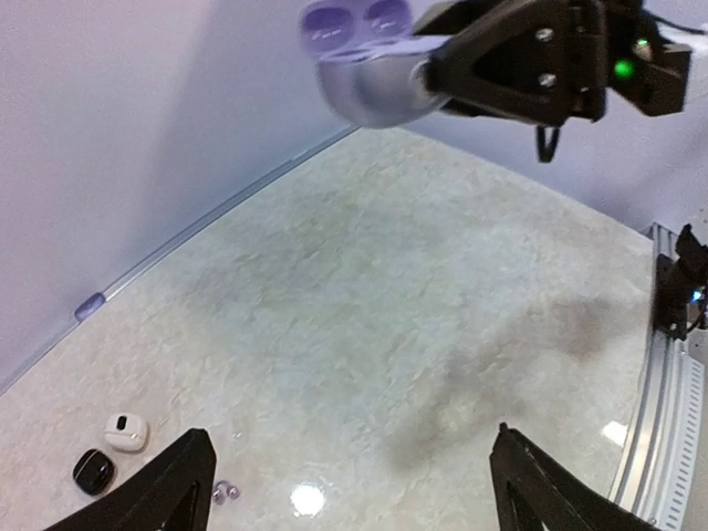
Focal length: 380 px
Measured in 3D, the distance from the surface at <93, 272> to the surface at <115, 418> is 25.0 cm.
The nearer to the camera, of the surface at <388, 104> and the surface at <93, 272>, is the surface at <388, 104>.
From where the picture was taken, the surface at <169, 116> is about 49.3 cm away.
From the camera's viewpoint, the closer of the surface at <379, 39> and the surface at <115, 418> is the surface at <379, 39>.
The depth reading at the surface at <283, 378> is 42.3 cm.
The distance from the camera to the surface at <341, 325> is 47.6 cm.
